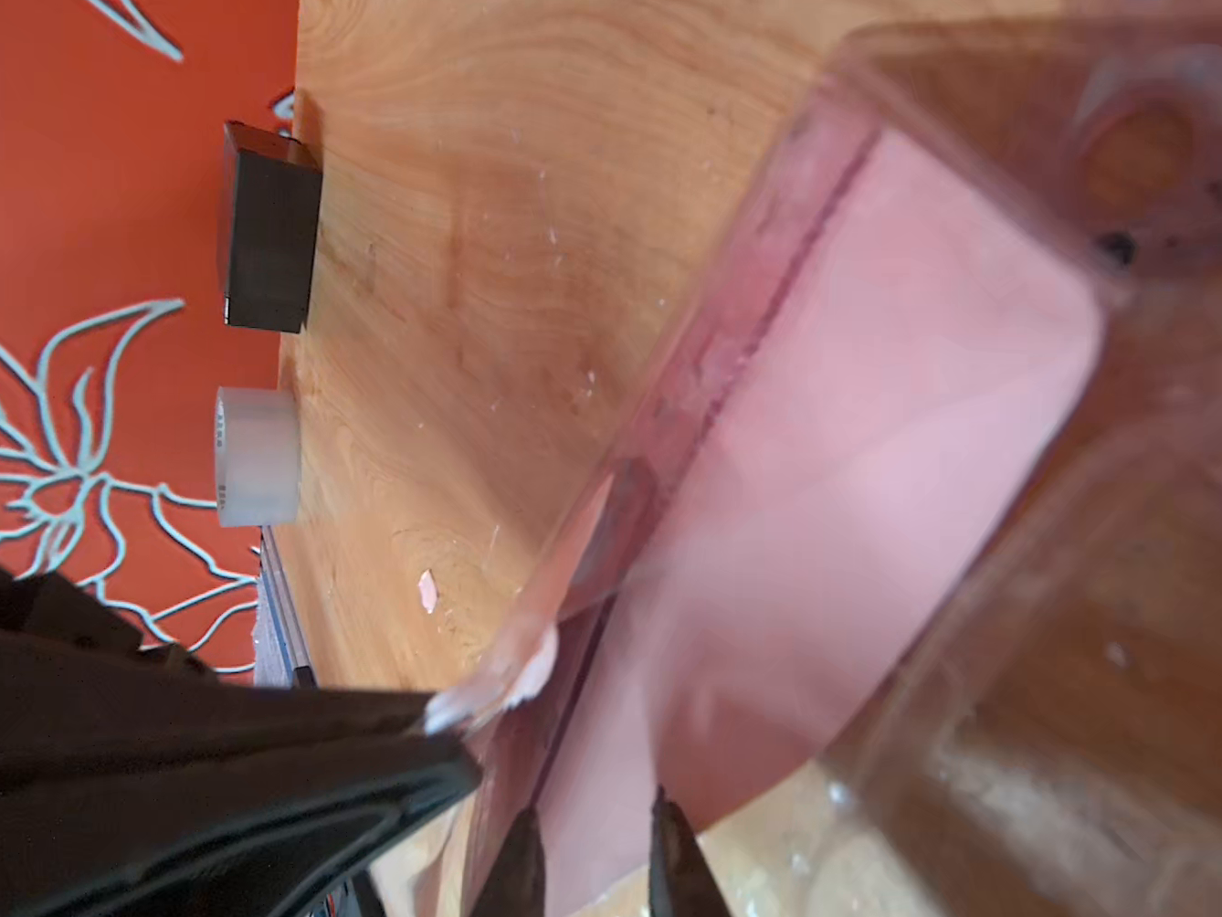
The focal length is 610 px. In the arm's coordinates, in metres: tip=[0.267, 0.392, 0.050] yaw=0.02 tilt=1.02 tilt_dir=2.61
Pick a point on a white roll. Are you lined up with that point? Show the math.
White roll: at (256, 414)
Spot straight below the gripper: (743, 783)
Gap right in the image ≈ -0.413 m
Gap up in the image ≈ 0.098 m
Image right, in the arm's axes = (cos(yaw), sin(yaw)) = (cos(0.02), sin(0.02)) = (1.000, 0.020)
Image up, in the arm's axes = (-sin(yaw), cos(yaw)) = (-0.020, 1.000)
Move = gap right × image right + gap up × image up = -0.413 × (1.000, 0.020) + 0.098 × (-0.020, 1.000) = (-0.415, 0.090) m
Target = tip + move = (0.267, 0.392) + (-0.415, 0.090) = (-0.148, 0.482) m
Length of the move = √((-0.415)² + 0.090²) = 0.425 m
Lined up (within 0.02 m)? 0.425 ≥ 0.02, so no
